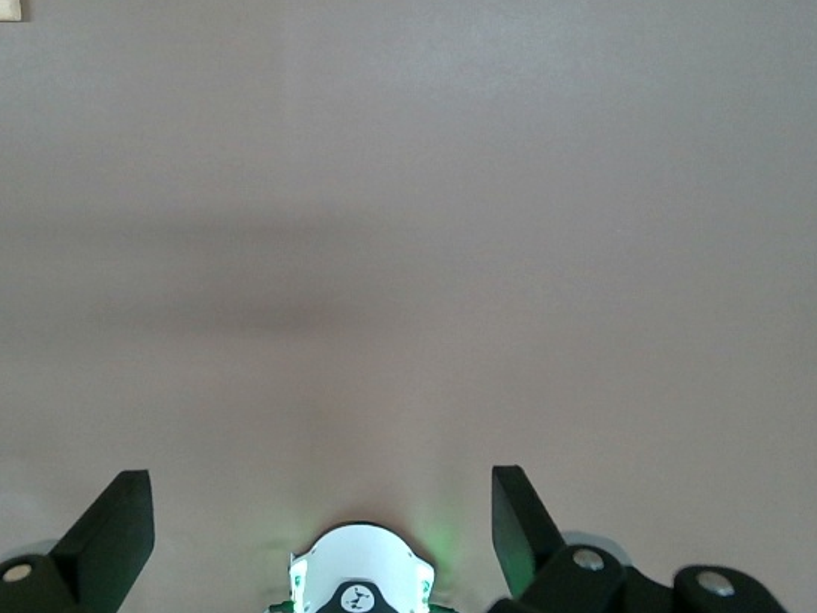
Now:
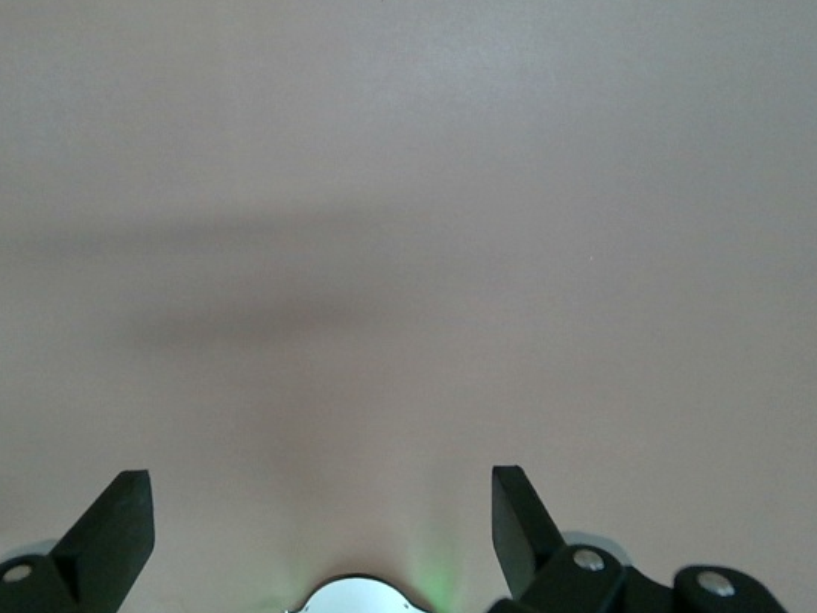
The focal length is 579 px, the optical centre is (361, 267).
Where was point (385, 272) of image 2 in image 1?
[421, 227]
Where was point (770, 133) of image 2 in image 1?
[798, 123]
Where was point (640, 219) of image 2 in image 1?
[668, 196]
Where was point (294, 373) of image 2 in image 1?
[323, 320]
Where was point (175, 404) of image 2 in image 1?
[204, 342]
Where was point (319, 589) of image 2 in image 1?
[326, 534]
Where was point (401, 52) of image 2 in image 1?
[457, 15]
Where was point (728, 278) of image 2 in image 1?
[745, 259]
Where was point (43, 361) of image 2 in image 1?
[80, 290]
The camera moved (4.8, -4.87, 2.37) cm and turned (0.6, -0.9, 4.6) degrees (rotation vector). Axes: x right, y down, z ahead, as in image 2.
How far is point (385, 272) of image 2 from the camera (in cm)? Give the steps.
Same point in image 1: (421, 227)
Lens distortion: small
Without the rotation = (421, 227) rotated by (-0.6, 0.9, -4.6) degrees = (427, 228)
Disparity in y = 228 - 272 = -44 px
Pixels from centre = 228 - 267 = -39 px
Depth = (focal length · move down - pixels from centre · move ahead) / disparity = (579 · (-4.87) - (-39) · 2.37) / (-44) = (-2819.73 - (-92.43)) / (-44) = -2727.3 / (-44) = 62.0 cm
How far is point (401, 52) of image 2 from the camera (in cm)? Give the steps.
Same point in image 1: (457, 15)
Lens distortion: small
Without the rotation = (457, 15) rotated by (-0.6, 0.9, -4.6) degrees = (446, 14)
Disparity in x = 446 - 401 = 45 px
Pixels from centre = 446 - 361 = 85 px
Depth = (focal length · move right - pixels from centre · move ahead) / disparity = (579 · 4.8 - 85 · 2.37) / 45 = (2779.2 - 201.45) / 45 = 2577.75 / 45 = 57.3 cm
